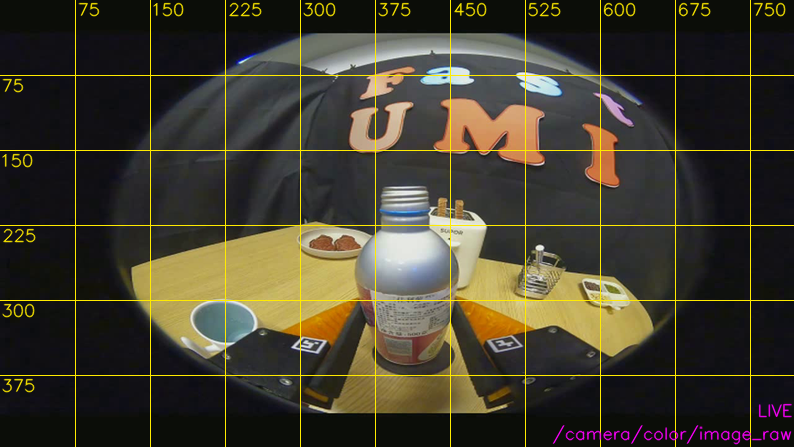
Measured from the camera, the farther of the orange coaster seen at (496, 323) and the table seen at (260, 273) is the table.
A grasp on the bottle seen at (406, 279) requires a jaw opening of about 6.1 cm.
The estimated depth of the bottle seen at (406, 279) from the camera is 10.3 cm.
